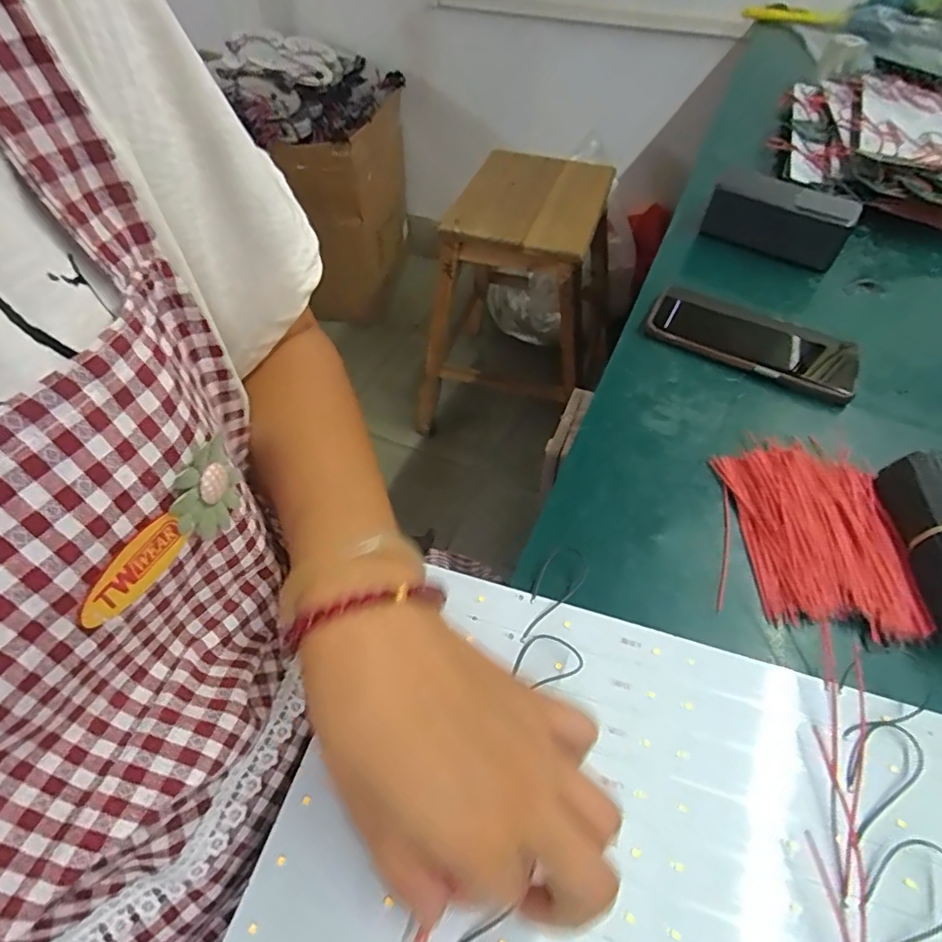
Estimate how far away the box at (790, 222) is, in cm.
55.5
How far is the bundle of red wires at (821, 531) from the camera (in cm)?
35.1
